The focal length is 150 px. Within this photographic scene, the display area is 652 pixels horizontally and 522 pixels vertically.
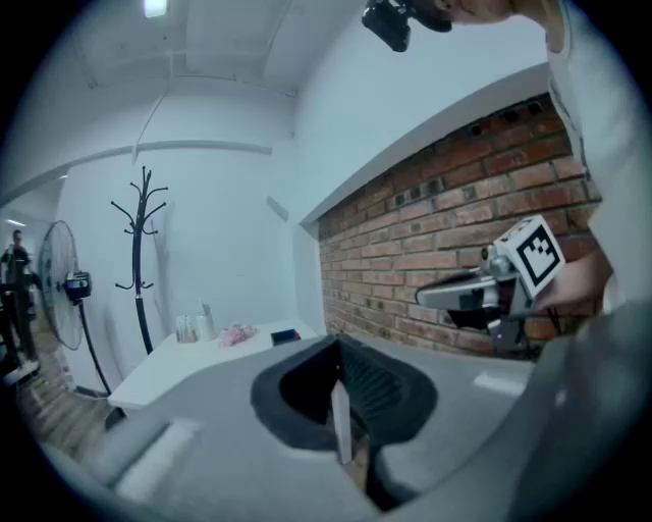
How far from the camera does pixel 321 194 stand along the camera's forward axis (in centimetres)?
74.9

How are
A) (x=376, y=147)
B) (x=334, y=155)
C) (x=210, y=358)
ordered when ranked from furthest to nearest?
(x=334, y=155)
(x=210, y=358)
(x=376, y=147)

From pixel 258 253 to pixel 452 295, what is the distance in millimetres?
1141

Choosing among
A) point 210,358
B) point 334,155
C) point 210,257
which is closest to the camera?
point 210,358

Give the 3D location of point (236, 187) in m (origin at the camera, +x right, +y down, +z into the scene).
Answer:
(-0.716, -0.555, 1.021)

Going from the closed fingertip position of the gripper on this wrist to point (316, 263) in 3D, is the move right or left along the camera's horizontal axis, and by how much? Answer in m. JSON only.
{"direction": "left", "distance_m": 0.106}

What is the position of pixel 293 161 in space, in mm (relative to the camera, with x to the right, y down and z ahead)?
(-289, -788, 1109)

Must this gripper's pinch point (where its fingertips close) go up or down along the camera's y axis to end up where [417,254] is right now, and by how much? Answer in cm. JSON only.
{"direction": "up", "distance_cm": 6.8}

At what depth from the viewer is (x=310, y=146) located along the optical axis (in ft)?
2.836

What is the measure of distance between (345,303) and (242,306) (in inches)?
28.66

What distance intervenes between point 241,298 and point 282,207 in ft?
2.340

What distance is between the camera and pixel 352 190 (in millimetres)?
648

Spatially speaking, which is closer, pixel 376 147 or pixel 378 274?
pixel 376 147

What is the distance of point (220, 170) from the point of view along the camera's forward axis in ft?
3.149

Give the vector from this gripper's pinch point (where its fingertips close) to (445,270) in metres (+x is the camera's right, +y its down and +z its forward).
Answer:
(0.326, -0.019, 0.271)

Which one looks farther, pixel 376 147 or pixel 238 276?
pixel 238 276

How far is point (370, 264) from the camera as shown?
0.670 metres

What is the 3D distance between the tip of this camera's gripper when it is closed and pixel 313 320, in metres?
1.047

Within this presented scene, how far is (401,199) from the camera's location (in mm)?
504

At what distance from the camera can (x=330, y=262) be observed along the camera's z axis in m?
0.993

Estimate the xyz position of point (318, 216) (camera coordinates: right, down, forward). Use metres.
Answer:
(-0.073, -0.277, 0.985)

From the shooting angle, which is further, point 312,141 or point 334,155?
point 312,141

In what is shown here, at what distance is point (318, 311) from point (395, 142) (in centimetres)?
106.8

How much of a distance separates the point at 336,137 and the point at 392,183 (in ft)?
1.127

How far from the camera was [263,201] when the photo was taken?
1117 millimetres

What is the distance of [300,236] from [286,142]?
835 mm

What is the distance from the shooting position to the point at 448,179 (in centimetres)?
34.5
